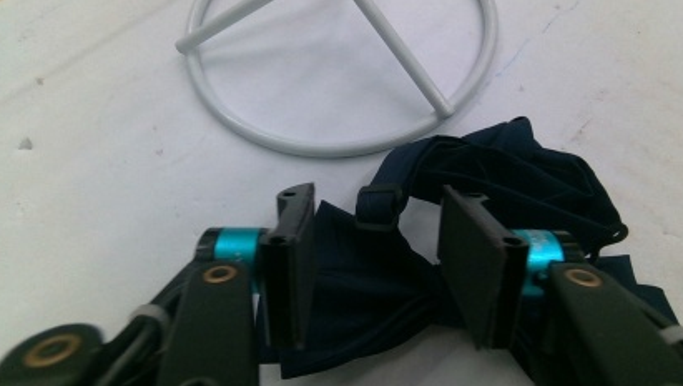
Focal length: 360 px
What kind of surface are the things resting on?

They are resting on a white surface with a few marks and specks on it.

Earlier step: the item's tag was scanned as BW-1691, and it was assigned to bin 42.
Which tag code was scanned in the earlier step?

BW-1691

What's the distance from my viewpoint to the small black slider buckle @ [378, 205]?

Approximately 9.6 centimetres

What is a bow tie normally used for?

It is worn around the collar of a shirt, usually as part of a formal or smart outfit.

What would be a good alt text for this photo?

A robot gripper with two black fingers is held open over a dark piece of neckwear, near a round rack made of pale rods.

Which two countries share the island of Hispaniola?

Haiti and the Dominican Republic share the island of Hispaniola.

